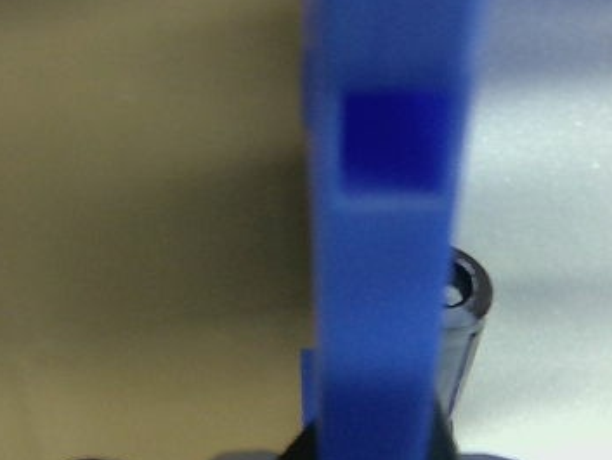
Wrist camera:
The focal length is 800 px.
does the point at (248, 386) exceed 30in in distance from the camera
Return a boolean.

False

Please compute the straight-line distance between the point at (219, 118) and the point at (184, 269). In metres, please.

It's about 0.061m.

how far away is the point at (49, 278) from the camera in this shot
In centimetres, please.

Roughly 29.2cm.

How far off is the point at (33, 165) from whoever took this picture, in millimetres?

The depth is 271mm.

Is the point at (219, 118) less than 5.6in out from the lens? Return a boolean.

False

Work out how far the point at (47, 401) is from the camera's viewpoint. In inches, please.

Around 12.6in.

